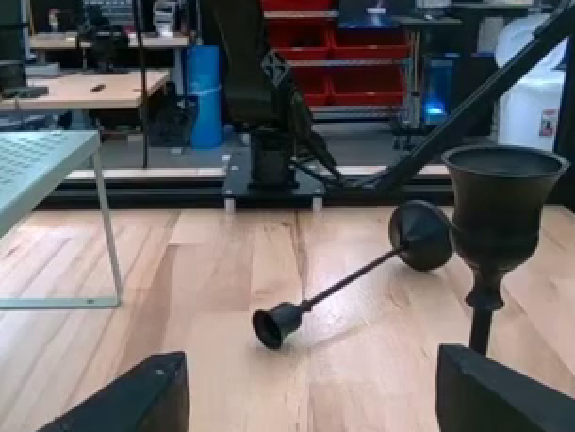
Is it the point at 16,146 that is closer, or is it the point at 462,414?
the point at 462,414

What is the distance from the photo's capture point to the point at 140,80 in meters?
2.314

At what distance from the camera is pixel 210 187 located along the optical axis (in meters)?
0.777

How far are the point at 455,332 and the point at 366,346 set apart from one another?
74mm

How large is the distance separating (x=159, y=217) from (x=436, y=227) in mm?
326

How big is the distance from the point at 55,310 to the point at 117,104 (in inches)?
59.53

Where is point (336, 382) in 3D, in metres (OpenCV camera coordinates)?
(0.033, 0.114, 0.413)

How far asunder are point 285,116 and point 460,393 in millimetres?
651

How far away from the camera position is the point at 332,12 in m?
4.132

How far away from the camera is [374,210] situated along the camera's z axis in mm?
745

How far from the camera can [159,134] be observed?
3406 millimetres

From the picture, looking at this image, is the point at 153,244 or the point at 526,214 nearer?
the point at 526,214

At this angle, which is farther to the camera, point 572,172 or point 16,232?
point 572,172

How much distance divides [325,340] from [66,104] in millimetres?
1662

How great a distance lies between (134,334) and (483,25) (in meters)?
3.961

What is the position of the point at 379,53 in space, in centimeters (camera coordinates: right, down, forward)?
(61.8, -108.9, 427.6)

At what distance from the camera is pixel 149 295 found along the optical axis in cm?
53.3

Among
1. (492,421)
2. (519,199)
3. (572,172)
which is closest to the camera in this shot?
(492,421)

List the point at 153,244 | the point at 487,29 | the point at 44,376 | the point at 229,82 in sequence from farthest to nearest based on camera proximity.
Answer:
the point at 487,29 > the point at 229,82 > the point at 153,244 > the point at 44,376

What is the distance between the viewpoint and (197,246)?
63.6 cm

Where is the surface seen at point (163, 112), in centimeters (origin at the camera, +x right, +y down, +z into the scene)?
(-69.2, -56.8, 340.8)

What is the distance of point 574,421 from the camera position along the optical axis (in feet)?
0.244

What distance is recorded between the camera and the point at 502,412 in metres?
0.082
